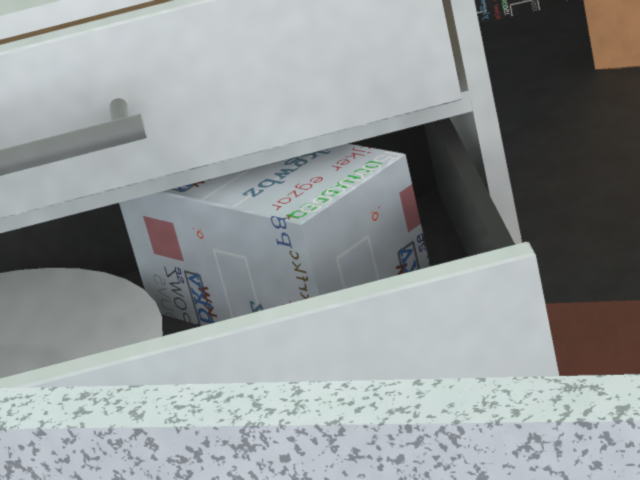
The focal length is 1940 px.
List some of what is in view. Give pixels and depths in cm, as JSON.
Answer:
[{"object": "box", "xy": [277, 233], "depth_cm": 84.0}]

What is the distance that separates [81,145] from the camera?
2.674 ft

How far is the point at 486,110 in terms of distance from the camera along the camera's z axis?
2.897 ft

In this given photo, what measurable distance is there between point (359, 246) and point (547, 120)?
2.632 m

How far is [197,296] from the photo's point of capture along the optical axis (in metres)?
0.907

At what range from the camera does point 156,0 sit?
42.05 inches

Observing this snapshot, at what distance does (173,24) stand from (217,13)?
0.064ft

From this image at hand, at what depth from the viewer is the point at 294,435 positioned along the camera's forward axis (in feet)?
1.581

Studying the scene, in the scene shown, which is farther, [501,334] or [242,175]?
[242,175]

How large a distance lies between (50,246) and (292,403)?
1.654ft

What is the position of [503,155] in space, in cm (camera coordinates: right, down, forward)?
(8.5, -3.9, 89.3)

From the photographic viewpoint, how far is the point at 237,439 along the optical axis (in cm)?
48.8

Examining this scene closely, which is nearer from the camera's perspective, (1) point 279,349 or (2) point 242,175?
(1) point 279,349

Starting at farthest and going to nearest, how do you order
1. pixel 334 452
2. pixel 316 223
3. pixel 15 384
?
pixel 316 223
pixel 15 384
pixel 334 452

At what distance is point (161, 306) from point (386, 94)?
0.526 ft

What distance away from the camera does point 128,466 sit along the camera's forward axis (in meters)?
0.504

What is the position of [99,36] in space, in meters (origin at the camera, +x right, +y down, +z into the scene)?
(-0.095, -0.087, 0.833)

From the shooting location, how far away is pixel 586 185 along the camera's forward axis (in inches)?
125.38
